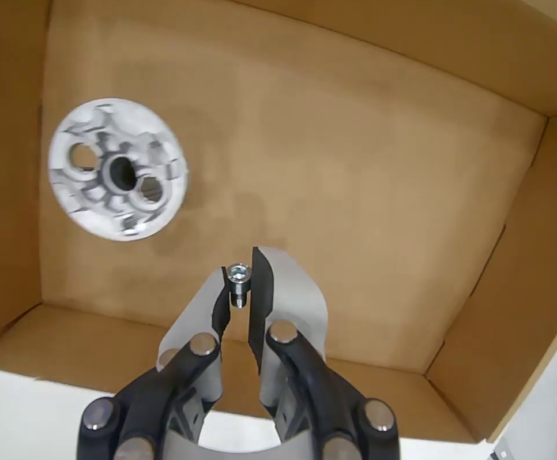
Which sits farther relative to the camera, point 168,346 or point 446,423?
point 446,423

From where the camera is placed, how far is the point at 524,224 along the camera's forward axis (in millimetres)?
187

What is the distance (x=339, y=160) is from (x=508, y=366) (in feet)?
0.54

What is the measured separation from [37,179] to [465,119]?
0.26m

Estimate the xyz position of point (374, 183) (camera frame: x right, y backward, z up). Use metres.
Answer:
(0.060, -0.182, 0.027)

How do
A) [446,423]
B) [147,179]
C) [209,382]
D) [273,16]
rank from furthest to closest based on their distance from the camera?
[446,423] → [273,16] → [147,179] → [209,382]

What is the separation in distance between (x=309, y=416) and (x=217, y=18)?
0.606 ft

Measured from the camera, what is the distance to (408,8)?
0.12 m

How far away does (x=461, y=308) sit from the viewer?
0.695ft

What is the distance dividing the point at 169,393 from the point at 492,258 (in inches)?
8.94

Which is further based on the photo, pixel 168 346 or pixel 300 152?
pixel 300 152

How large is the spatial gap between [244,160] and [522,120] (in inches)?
6.99

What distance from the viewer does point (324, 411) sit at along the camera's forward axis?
0.06m

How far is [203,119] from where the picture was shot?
160 millimetres

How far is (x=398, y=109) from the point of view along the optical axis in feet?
0.57

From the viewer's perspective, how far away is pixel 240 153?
0.17m

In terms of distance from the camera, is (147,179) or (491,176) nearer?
(147,179)

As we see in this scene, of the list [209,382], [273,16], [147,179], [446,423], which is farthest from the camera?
[446,423]

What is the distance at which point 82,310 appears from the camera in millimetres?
175

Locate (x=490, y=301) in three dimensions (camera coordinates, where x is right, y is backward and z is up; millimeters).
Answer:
(146, -194, -50)

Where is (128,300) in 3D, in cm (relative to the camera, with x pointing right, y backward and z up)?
(-10.4, -17.8, -5.0)

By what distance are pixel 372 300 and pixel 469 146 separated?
119mm

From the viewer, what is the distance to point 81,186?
11.2 cm
